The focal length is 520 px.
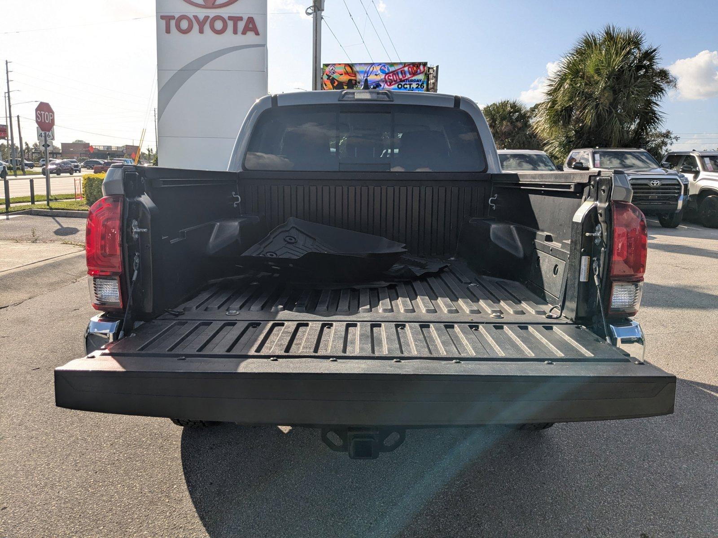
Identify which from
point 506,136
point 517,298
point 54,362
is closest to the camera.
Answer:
point 517,298

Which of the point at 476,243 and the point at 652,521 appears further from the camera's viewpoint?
the point at 476,243

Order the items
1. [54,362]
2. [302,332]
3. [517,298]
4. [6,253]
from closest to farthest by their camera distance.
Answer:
[302,332] < [517,298] < [54,362] < [6,253]

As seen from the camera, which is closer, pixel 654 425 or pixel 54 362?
pixel 654 425

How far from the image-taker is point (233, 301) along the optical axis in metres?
2.86

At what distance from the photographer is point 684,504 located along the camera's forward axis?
2.63m

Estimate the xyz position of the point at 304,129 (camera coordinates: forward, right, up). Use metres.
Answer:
(4.02, -0.42, 1.07)

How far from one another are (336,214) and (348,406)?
6.87 ft

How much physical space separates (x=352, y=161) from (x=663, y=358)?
3.33m

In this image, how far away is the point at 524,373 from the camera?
194cm

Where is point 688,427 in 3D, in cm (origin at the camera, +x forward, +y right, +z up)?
(347, 219, -105)

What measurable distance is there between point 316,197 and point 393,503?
2.15m

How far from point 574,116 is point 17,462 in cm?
2055

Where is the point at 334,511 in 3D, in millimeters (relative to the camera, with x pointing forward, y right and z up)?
(2533, -121, -1177)

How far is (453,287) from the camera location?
3.18 meters

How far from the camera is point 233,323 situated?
2.51 metres

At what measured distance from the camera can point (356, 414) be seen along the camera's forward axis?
195cm

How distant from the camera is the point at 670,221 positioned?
15.7 metres

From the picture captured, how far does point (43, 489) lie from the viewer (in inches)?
105

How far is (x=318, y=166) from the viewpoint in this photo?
13.1 ft

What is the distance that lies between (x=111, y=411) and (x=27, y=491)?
112cm

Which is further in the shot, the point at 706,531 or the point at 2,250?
the point at 2,250

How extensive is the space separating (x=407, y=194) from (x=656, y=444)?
2296 mm
